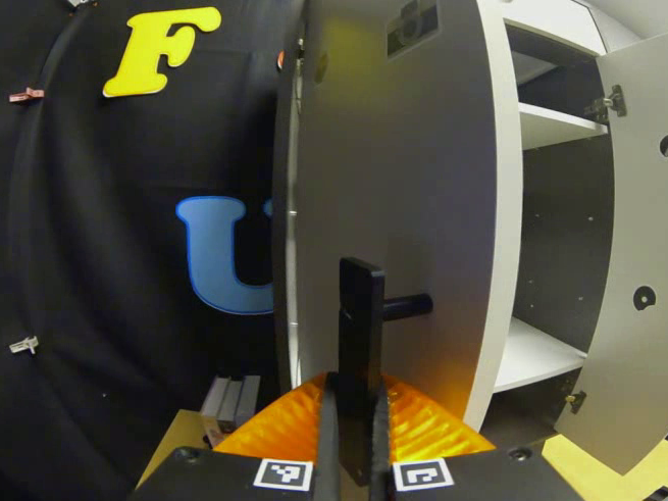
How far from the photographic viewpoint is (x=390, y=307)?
0.430 feet

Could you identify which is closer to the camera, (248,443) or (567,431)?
(248,443)

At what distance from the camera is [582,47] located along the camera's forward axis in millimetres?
312

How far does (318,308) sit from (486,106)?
22.0 centimetres

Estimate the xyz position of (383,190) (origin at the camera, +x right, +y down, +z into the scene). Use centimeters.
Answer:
(2.5, -3.4, 16.3)

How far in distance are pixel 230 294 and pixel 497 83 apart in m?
0.70

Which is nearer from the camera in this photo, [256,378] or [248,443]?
[248,443]

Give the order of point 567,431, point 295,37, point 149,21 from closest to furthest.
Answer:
point 295,37
point 567,431
point 149,21

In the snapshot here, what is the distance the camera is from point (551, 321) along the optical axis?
55.4 cm

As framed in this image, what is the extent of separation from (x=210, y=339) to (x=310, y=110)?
637 millimetres

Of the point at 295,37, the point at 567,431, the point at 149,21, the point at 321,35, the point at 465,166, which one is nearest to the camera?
the point at 465,166

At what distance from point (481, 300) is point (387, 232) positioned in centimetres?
7.2

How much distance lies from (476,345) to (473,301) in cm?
1.8

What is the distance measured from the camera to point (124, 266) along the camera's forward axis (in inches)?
25.18

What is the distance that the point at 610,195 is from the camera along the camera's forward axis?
381 mm

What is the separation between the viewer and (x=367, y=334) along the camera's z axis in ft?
0.38

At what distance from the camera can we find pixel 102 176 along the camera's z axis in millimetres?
590

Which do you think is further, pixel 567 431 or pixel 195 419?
pixel 195 419

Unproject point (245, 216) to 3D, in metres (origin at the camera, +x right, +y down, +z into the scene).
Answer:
(-0.190, -0.079, 0.685)

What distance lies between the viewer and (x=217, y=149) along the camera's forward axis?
2.130ft

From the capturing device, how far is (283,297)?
321 mm

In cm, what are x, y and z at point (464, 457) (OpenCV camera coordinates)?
(3.2, 6.3, 6.5)

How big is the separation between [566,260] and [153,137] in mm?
898
